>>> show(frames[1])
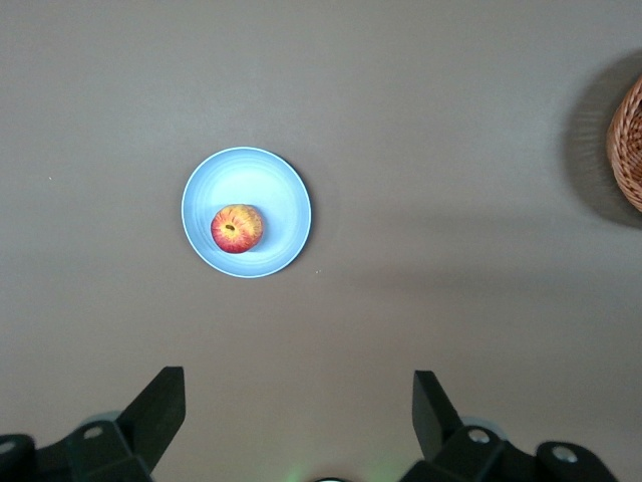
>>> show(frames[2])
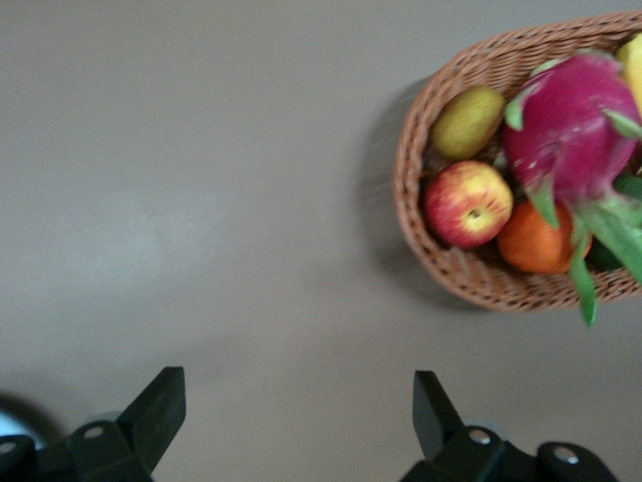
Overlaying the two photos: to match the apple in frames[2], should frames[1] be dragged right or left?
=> Right
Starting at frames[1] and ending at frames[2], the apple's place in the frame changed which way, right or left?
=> Right
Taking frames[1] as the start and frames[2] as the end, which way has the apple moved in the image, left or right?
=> Right
